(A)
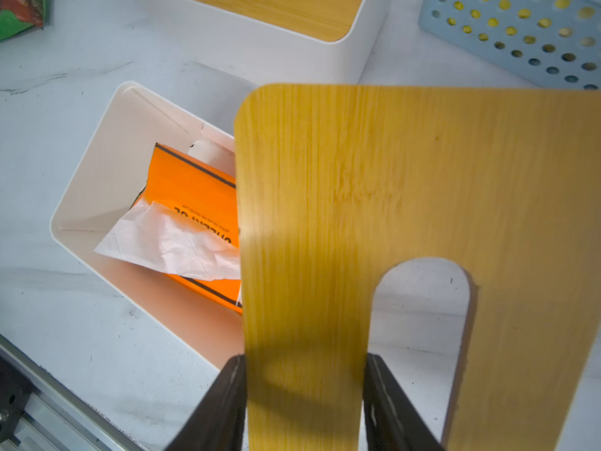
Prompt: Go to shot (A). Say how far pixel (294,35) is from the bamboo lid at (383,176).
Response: approximately 15.0 centimetres

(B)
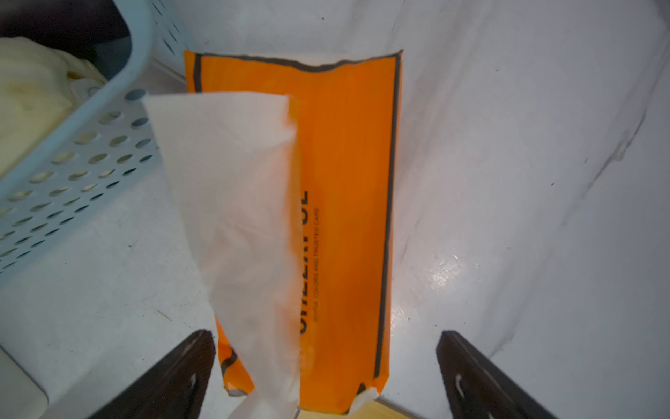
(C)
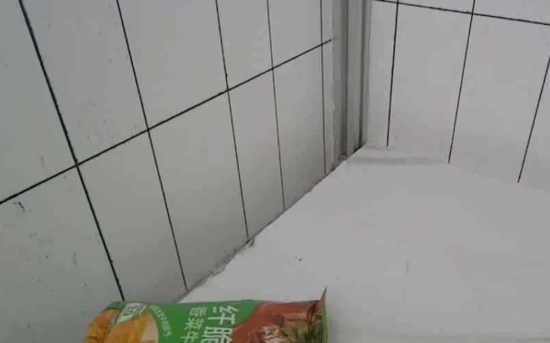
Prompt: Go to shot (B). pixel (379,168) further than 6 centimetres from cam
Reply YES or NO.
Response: YES

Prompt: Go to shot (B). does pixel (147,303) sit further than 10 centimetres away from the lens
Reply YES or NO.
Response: YES

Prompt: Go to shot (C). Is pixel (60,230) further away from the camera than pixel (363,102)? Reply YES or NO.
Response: NO

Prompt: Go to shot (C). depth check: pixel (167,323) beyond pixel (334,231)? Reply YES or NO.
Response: NO

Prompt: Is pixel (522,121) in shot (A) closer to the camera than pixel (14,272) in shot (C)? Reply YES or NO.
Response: YES

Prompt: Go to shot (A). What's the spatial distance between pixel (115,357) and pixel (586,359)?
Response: approximately 37.5 centimetres

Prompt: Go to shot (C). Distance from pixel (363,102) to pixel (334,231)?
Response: approximately 19.4 centimetres

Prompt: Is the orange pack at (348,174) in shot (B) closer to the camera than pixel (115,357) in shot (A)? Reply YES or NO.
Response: YES

